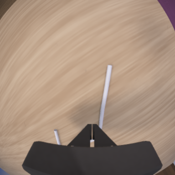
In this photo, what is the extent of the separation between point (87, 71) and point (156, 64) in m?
0.10

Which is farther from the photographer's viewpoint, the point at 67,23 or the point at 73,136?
the point at 73,136

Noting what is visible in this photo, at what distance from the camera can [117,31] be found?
9.1 cm

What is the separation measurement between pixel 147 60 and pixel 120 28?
0.182ft

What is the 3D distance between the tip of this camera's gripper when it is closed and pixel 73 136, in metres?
0.05

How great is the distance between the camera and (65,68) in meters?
0.11

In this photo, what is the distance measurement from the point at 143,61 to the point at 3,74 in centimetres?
21.6

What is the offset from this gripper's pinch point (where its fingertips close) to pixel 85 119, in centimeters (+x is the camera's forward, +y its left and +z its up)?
(1.1, 0.9, 0.7)

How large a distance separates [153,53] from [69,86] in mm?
122

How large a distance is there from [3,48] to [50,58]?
9.5 centimetres

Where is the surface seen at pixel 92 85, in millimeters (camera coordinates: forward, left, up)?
(112, -6, 2)

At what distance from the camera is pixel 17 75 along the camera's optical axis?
10.8 centimetres

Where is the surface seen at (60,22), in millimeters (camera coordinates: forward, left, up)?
(88, 34, 78)

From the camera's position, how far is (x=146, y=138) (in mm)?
148

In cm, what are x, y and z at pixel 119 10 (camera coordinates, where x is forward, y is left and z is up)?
(8.1, -3.9, 9.7)

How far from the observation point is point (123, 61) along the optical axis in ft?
0.34

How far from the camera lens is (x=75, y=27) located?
3.56 inches

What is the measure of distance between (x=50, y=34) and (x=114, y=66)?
0.09 metres

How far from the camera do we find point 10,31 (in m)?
0.09

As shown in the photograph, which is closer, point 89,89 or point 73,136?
point 89,89

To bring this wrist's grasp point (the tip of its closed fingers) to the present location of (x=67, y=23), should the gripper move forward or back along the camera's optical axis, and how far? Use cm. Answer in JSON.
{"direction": "back", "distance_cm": 2.8}

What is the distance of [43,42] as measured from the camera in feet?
0.31

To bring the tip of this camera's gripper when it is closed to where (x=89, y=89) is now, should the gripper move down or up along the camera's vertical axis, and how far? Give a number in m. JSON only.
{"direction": "up", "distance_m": 0.050}

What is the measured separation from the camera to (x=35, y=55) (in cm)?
10.0
